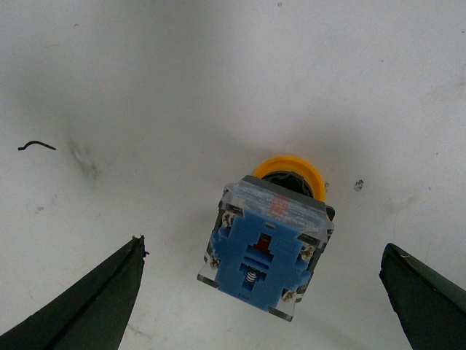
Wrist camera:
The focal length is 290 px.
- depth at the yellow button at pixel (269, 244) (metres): 0.088
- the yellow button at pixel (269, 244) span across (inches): 1.4
